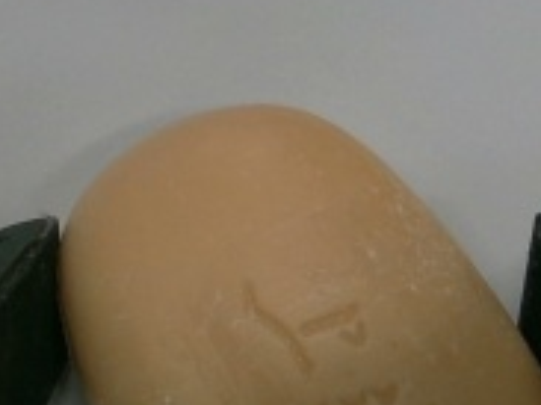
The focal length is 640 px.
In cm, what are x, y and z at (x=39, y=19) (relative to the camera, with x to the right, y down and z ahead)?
(-4.6, -3.6, 12.5)

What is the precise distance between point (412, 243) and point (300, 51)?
6.2 centimetres

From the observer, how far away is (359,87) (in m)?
0.127

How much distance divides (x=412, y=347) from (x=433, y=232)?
17mm

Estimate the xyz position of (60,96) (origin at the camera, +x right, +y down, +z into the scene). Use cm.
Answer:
(-4.0, -2.0, 11.9)

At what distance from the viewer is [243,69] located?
126 mm

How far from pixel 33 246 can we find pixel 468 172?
80 mm

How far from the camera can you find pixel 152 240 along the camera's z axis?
0.077 m

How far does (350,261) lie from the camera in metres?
0.074

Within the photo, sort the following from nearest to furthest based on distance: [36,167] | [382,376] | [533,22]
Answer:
[382,376] → [36,167] → [533,22]

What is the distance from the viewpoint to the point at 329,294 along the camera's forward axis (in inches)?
2.81

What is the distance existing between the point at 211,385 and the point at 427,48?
0.090m

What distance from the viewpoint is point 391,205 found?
0.266ft

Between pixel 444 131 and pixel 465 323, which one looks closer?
pixel 465 323

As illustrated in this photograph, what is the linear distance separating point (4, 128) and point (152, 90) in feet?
0.093

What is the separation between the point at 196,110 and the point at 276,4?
0.097ft

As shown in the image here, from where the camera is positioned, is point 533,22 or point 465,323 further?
point 533,22

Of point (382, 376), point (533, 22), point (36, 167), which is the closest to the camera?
point (382, 376)

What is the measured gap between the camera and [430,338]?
71 millimetres

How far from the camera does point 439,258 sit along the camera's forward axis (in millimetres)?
78

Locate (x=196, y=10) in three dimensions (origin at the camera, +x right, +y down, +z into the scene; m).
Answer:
(-0.015, -0.039, 0.130)

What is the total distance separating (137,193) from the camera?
0.268ft

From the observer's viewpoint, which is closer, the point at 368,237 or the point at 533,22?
the point at 368,237
